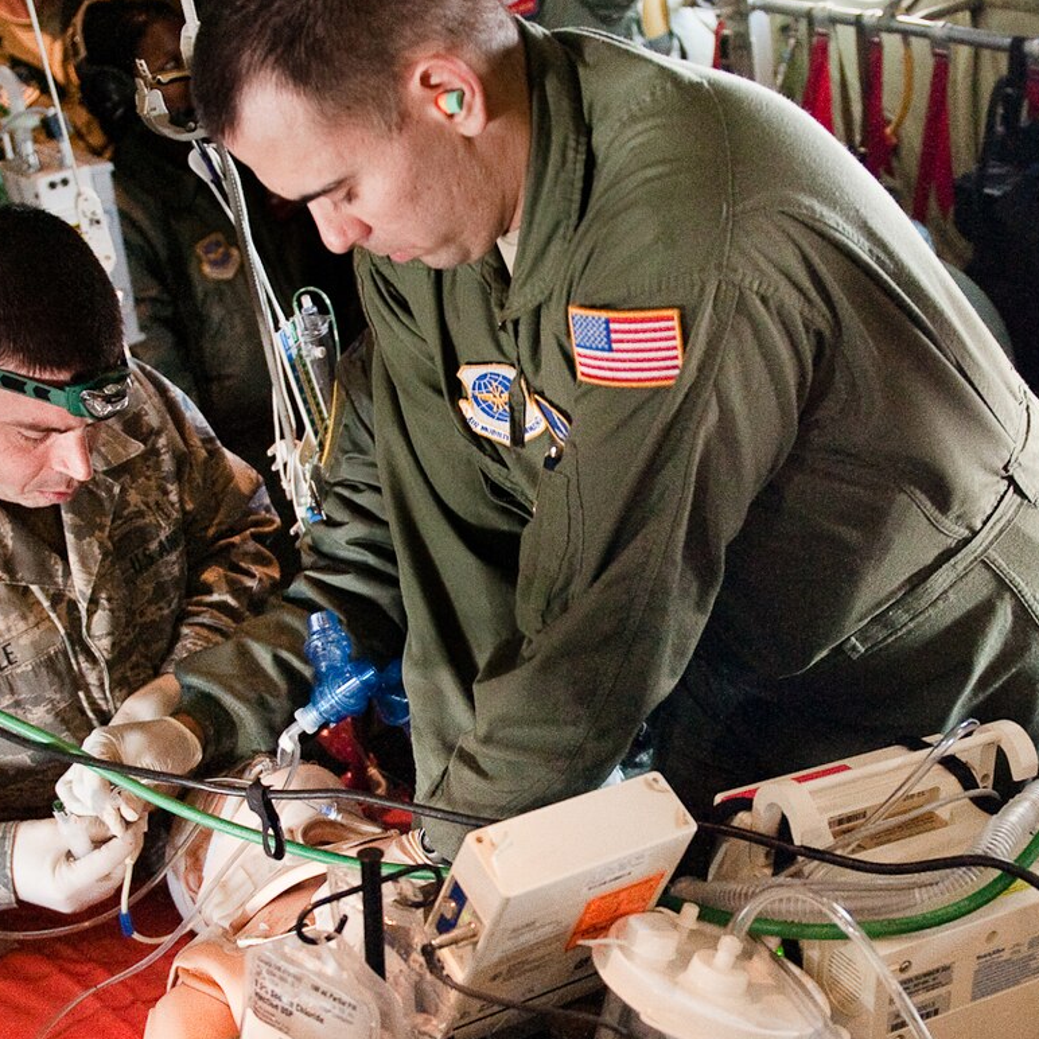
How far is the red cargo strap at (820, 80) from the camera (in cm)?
582.0
